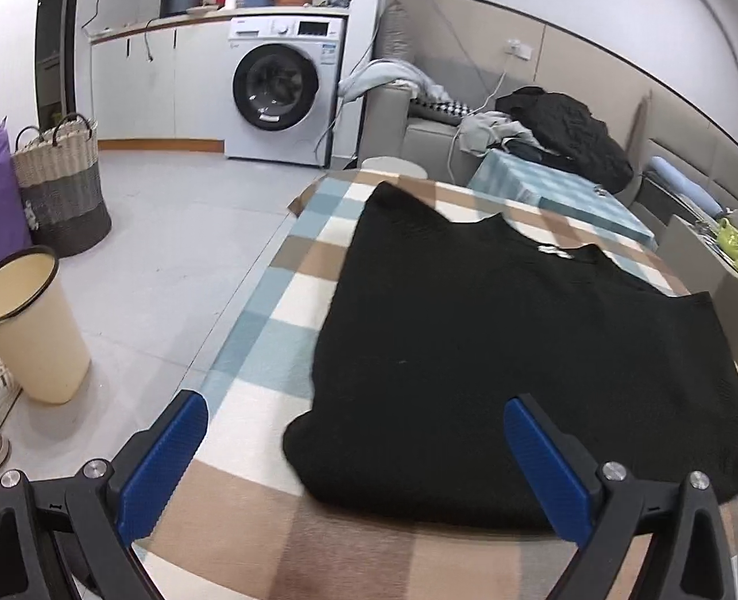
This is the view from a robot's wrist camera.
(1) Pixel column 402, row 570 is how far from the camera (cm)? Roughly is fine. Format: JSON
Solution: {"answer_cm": 15}
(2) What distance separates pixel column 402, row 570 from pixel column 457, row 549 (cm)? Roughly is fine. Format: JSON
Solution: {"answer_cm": 4}
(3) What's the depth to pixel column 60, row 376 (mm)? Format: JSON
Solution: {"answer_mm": 594}
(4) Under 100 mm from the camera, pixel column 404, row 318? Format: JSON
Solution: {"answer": false}
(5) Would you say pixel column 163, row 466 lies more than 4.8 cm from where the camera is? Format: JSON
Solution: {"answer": true}
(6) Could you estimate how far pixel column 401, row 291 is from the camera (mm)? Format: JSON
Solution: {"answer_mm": 320}
